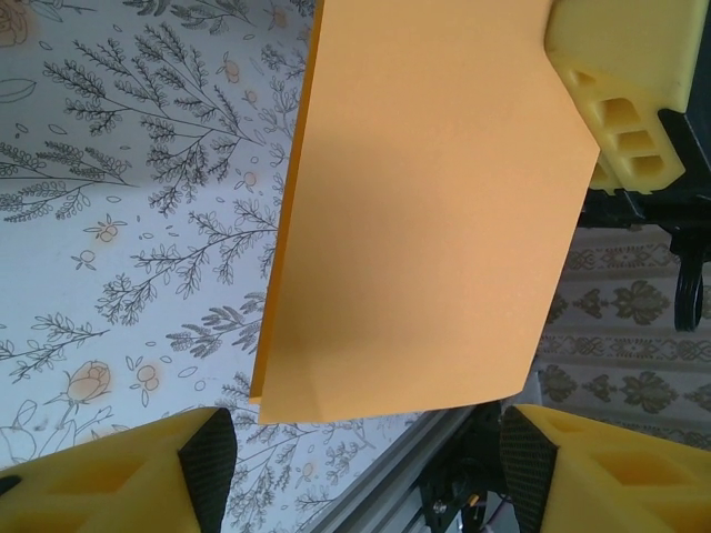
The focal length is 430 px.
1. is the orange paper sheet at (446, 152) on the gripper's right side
yes
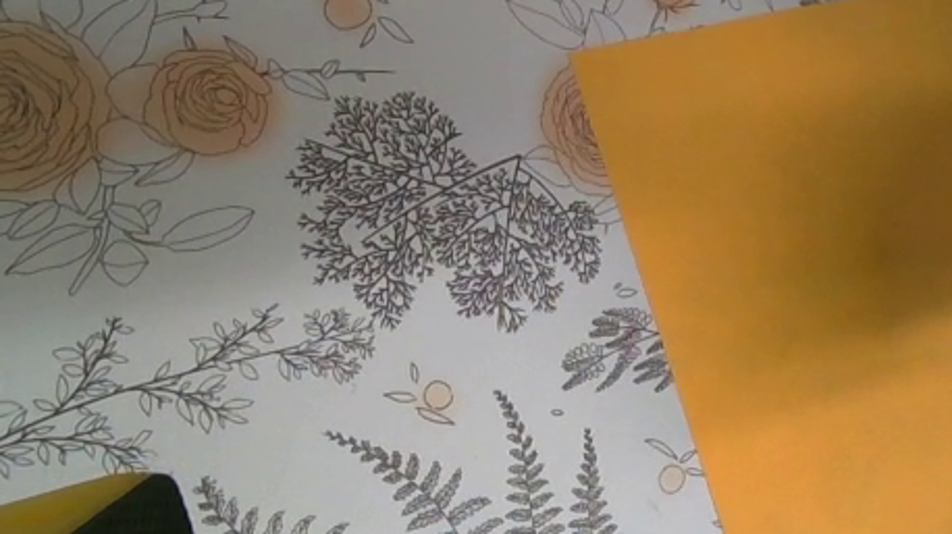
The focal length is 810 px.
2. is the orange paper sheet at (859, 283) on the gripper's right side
yes
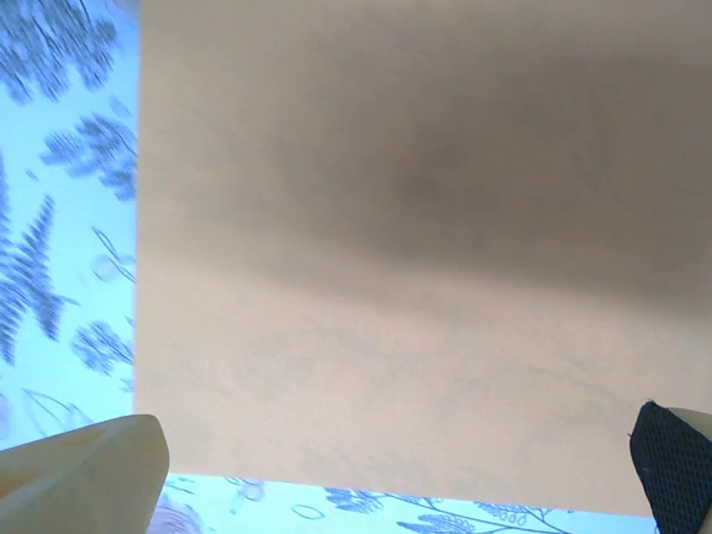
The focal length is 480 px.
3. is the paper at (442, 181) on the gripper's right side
yes
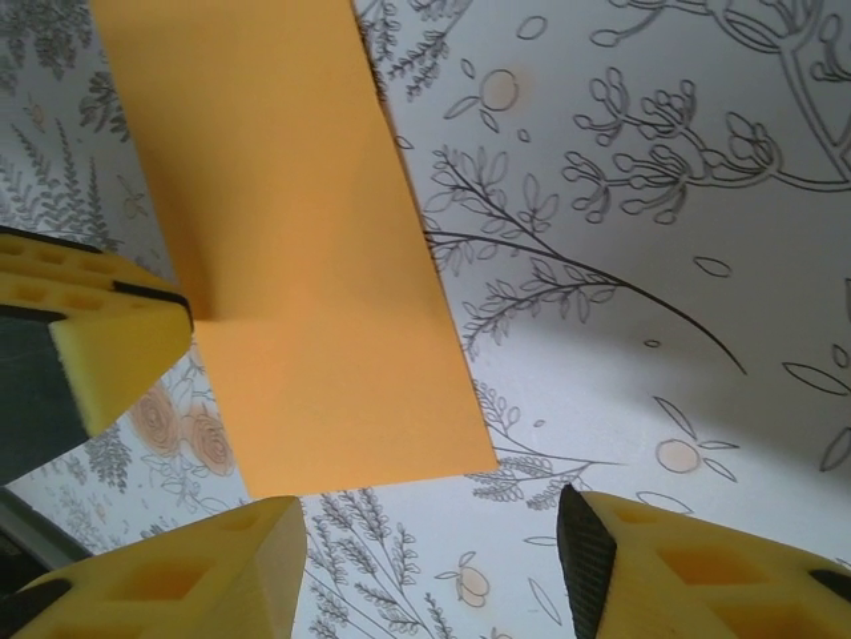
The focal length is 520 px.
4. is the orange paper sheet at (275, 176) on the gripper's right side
no
